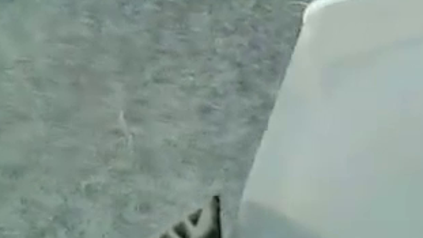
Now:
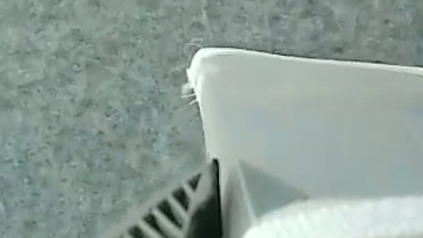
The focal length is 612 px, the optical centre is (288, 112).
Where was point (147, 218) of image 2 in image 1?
on the gripper
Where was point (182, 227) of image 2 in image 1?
on the gripper
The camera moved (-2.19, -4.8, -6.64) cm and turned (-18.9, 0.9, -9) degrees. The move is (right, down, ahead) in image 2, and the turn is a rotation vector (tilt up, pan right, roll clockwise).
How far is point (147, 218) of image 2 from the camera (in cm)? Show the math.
Match in image 1: it moves with the camera, so can't triangulate
Estimated depth ≈ 11.6 cm
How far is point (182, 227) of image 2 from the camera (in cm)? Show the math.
Match in image 1: it moves with the camera, so can't triangulate
Estimated depth ≈ 11.4 cm
